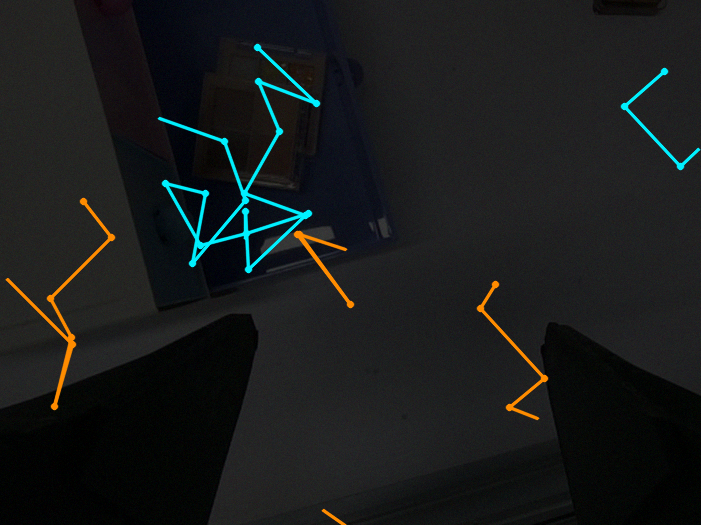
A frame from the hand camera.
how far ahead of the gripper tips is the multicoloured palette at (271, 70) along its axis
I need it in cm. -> 25.1 cm ahead.
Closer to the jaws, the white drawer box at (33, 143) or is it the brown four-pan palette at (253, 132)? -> The white drawer box — that one's closer.
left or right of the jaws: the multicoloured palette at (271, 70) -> Left, that's it.
